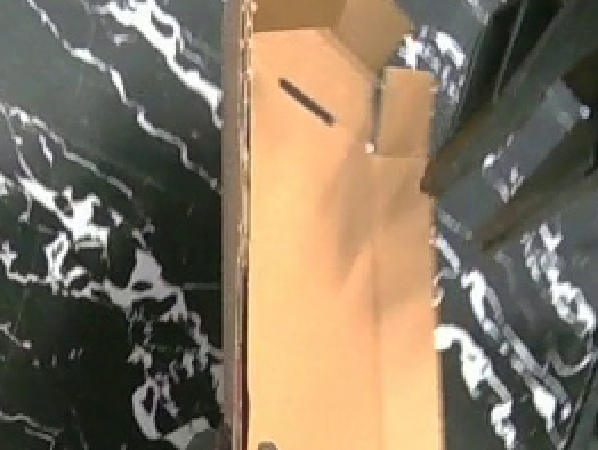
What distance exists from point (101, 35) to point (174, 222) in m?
0.08

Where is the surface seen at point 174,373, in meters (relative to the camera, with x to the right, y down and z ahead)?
(-0.049, 0.058, 0.345)

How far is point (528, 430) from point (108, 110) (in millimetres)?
279

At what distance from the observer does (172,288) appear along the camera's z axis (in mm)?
359

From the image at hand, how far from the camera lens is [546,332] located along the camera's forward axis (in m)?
0.52

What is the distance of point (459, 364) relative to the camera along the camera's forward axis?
0.46 meters

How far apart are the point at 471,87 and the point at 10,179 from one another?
17.7 centimetres

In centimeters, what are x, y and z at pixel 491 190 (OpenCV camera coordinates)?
(11.1, -1.9, 53.4)

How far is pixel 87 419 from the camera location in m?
0.31

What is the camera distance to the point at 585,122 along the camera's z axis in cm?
36.5

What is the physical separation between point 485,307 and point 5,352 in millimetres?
277

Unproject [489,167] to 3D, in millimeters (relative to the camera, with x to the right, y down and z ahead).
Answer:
(111, -32, 540)

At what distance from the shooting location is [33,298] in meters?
0.32

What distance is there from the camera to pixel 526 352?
0.50 m

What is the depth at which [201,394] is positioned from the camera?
0.35 metres

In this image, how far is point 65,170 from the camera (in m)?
0.35
